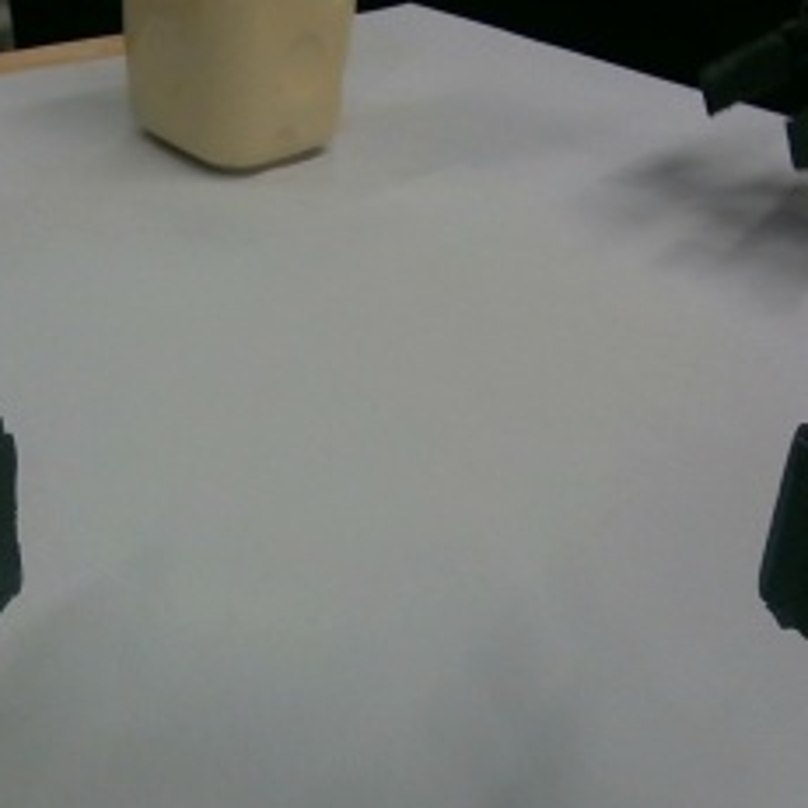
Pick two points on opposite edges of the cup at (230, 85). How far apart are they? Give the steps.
Actual size ~ 9.7 cm
Endpoints: (131, 85), (341, 85)
Size in the image = 341 - 131 = 210 px
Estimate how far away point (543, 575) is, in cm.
19.1
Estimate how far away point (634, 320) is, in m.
0.290
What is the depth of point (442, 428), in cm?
23.0
